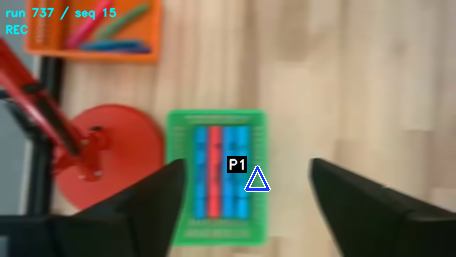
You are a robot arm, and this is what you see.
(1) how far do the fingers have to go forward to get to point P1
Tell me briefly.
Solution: Point P1: 0.147 m.
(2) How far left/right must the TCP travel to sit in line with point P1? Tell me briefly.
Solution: My estimate is 0.023 m to the right.
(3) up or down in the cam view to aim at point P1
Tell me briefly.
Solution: Move down in the image.
